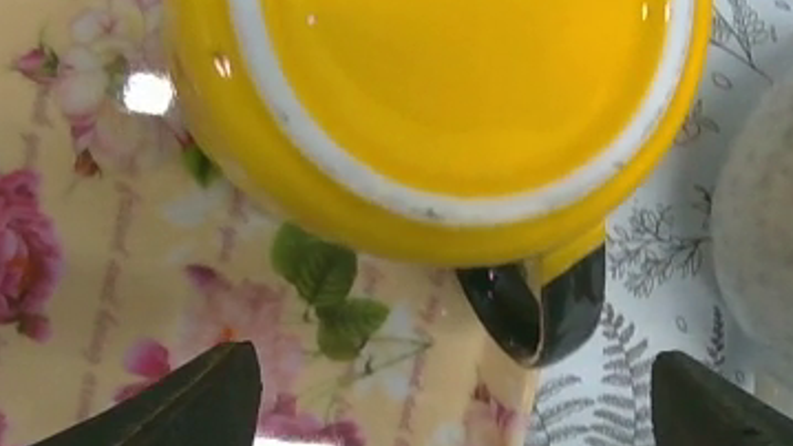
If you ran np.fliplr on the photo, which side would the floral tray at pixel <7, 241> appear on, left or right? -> Right
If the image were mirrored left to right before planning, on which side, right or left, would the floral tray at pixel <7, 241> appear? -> Right
